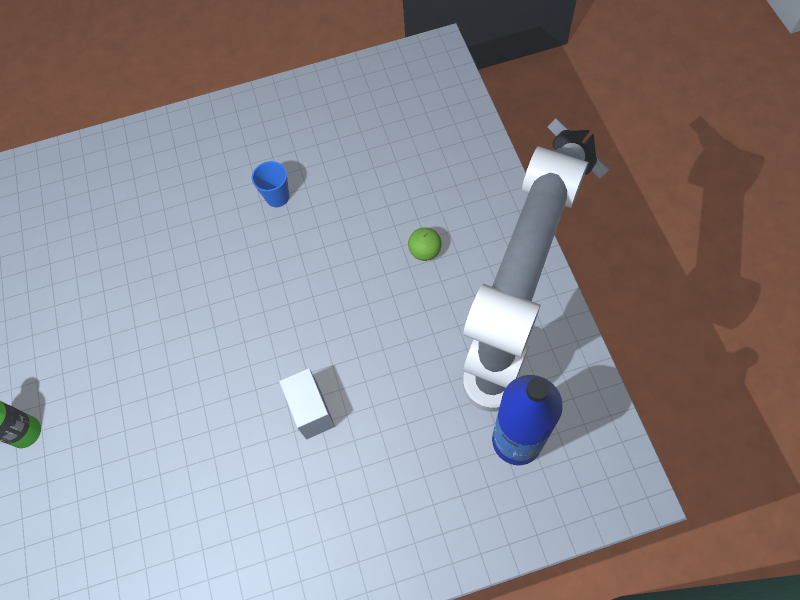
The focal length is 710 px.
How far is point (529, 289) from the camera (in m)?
0.992
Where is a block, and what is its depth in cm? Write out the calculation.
Pixel: (307, 404)
Endpoints: (294, 374), (318, 433)
Span in the image = √((318 − 294)² + (433 − 374)²) = 64 px
Real span ≈ 11.3 cm
Depth = focal length × real span / span in the image = 710 × 11.3 / 64 = 125.4 cm
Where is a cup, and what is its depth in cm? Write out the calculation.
Pixel: (269, 180)
Endpoints: (267, 162), (273, 206)
Span in the image = √((273 − 267)² + (206 − 162)²) = 44 px
Real span ≈ 8.8 cm
Depth = focal length × real span / span in the image = 710 × 8.8 / 44 = 142.0 cm
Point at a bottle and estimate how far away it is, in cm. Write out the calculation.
Pixel: (526, 419)
Endpoints: (499, 407), (550, 432)
Span in the image = √((550 − 499)² + (432 − 407)²) = 57 px
Real span ≈ 8.0 cm
Depth = focal length × real span / span in the image = 710 × 8.0 / 57 = 99.6 cm
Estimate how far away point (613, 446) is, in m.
1.233
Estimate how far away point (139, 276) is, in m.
1.424
